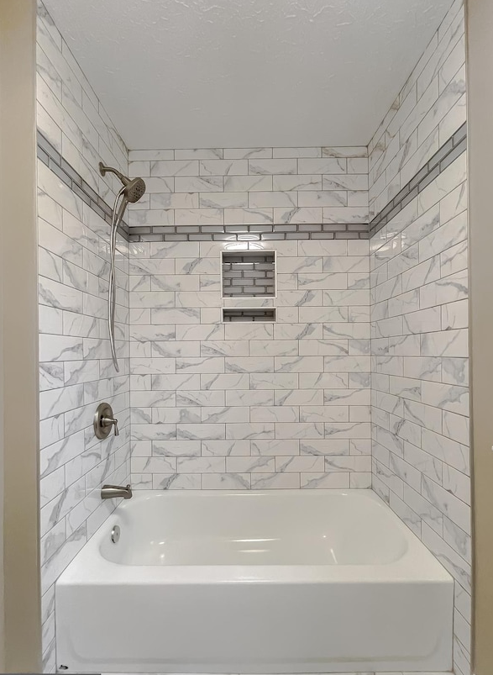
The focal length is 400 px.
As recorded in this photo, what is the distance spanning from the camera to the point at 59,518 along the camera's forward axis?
1514 millimetres

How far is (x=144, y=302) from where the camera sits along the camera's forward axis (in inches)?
98.9

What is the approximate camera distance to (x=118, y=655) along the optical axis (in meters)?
1.49

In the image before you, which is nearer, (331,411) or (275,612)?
(275,612)

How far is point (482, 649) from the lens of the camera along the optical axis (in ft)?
4.23

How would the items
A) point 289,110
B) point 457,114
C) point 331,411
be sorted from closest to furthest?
point 457,114, point 289,110, point 331,411

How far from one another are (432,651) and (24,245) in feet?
6.91

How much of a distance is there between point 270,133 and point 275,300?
96cm

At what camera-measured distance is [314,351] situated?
2.49 meters

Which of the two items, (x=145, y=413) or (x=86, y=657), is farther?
(x=145, y=413)

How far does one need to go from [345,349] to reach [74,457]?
1.64m

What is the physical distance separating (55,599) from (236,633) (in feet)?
2.27

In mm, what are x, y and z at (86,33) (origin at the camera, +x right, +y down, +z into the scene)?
(-626, -1187, 1578)

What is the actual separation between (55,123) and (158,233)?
991mm

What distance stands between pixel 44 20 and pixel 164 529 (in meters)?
2.49

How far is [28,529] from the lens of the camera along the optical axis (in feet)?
4.45

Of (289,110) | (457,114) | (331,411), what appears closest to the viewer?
(457,114)

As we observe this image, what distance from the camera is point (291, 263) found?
250cm

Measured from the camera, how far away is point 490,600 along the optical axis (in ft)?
4.09

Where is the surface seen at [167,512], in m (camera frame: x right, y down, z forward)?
(-0.48, 1.06, 2.39)

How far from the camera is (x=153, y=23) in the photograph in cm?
151

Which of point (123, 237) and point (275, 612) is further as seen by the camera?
point (123, 237)

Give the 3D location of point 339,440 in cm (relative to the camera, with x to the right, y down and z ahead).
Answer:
(58, 64, 246)
